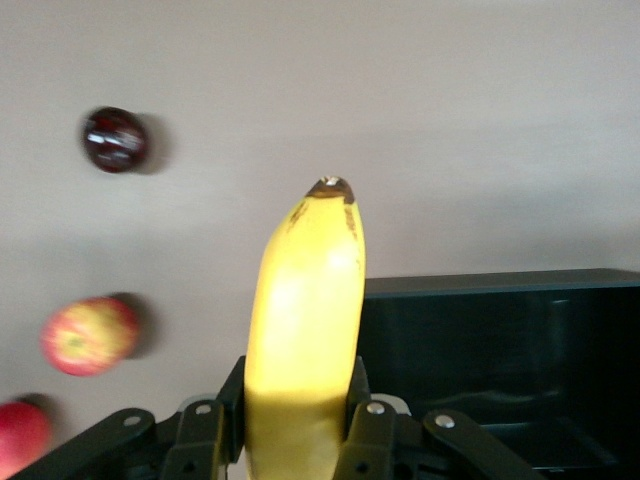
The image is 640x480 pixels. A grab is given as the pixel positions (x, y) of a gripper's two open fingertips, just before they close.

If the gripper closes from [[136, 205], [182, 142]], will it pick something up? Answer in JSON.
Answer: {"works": false, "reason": "misses"}

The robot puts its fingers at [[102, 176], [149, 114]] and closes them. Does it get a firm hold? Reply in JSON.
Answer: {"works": true}

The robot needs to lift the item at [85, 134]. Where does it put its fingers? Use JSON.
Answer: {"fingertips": [[114, 184], [132, 101]]}

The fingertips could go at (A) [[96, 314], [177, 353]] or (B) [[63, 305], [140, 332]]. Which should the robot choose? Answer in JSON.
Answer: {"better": "B", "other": "finger_hits_object"}

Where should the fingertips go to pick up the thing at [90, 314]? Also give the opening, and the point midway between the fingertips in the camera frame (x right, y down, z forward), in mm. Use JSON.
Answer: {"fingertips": [[73, 294], [121, 370]], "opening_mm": 90, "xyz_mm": [-225, 88, 384]}

